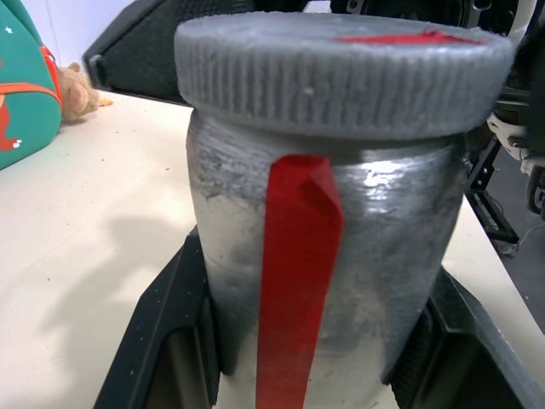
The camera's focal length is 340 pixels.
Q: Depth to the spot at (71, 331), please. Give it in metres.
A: about 0.214 m
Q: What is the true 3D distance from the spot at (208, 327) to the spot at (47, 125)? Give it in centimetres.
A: about 41.3 cm
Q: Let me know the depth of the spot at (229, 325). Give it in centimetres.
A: about 6.3 cm
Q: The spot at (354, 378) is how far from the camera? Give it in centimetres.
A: about 6.3 cm
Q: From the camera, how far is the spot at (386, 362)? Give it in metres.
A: about 0.065 m
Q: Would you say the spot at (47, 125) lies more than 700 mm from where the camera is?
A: no
